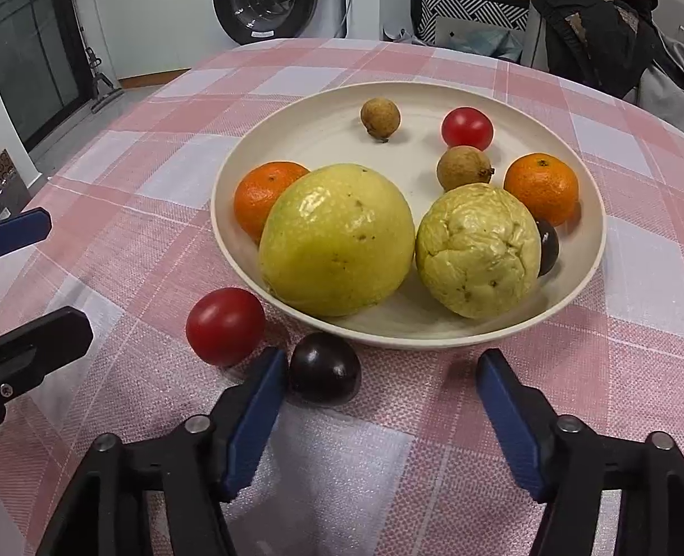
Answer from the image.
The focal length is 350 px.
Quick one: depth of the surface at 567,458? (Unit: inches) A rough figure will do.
2
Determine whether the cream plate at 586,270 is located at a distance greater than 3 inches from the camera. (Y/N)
Y
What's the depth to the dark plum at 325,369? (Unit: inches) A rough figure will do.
4
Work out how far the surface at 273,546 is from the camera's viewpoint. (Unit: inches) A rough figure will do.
4
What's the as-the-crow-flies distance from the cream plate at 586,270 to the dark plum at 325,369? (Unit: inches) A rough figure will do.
4
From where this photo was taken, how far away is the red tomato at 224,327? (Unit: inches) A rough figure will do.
5
